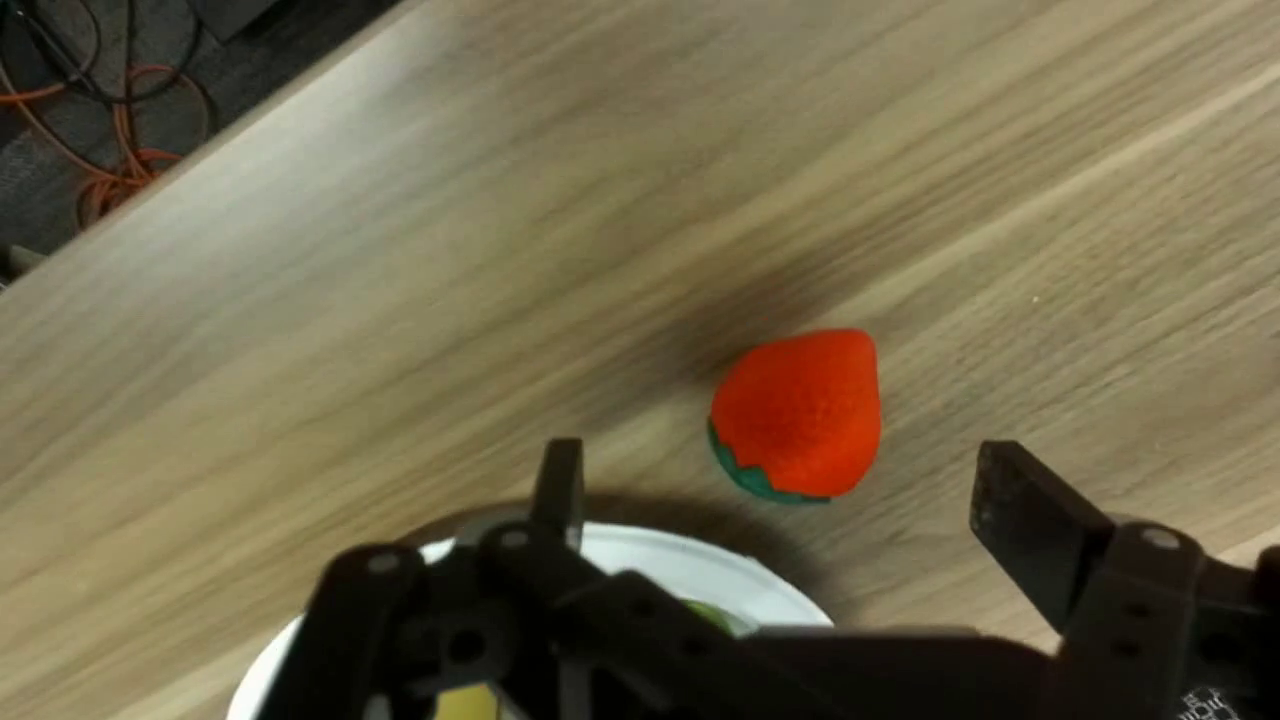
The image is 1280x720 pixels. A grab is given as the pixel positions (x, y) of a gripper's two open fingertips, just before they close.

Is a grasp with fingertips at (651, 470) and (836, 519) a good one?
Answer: No

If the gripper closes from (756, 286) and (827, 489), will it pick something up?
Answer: Yes

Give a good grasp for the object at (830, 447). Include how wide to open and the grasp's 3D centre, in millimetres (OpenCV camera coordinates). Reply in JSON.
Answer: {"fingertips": [[680, 367], [883, 406]], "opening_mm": 60, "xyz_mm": [39, 6, 204]}

